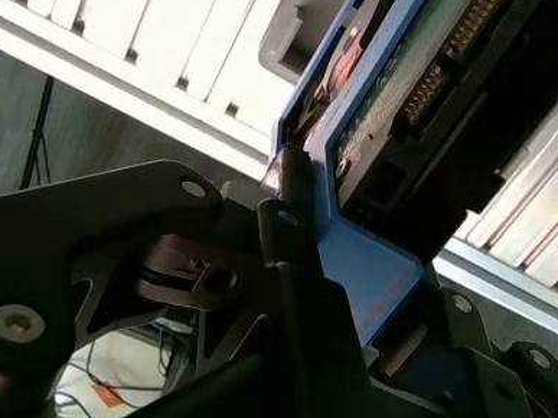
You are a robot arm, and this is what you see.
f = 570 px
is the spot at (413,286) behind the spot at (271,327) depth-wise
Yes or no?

Yes

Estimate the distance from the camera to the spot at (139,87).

Its depth is about 430 mm.

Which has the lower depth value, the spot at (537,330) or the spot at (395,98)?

Looks like the spot at (395,98).

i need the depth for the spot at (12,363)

68 mm or so.

